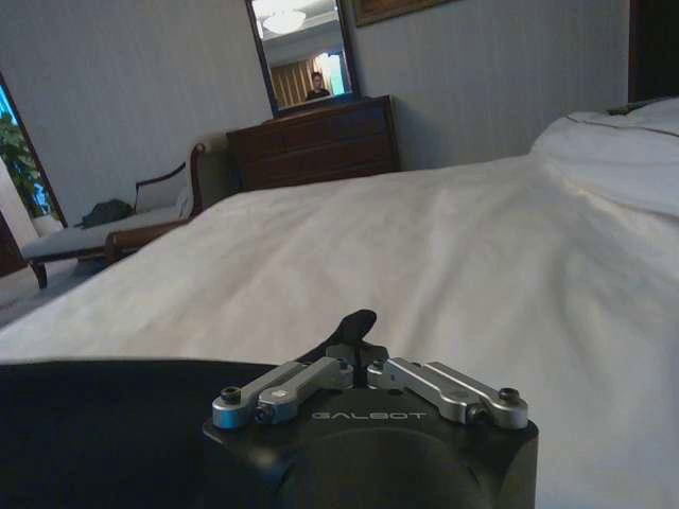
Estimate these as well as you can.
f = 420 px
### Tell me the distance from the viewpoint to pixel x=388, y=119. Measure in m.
That's 2.65m.

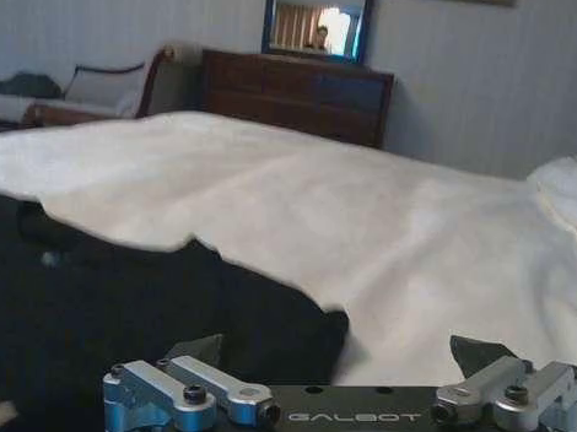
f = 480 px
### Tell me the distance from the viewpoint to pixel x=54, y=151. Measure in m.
That's 0.77m.

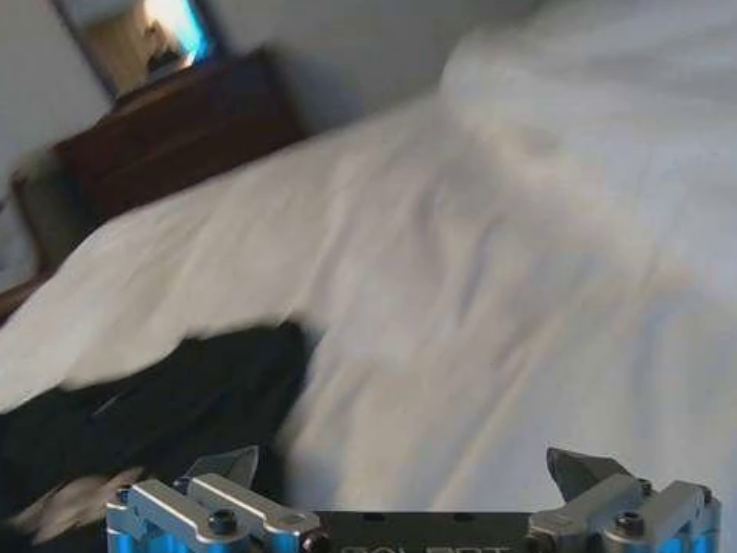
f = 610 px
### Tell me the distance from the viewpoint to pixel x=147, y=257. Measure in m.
That's 1.14m.

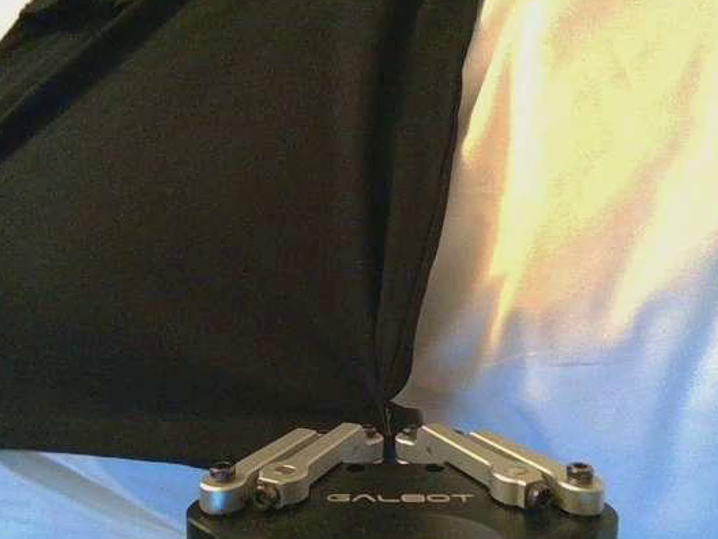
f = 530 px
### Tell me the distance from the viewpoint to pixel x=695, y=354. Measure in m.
That's 0.17m.

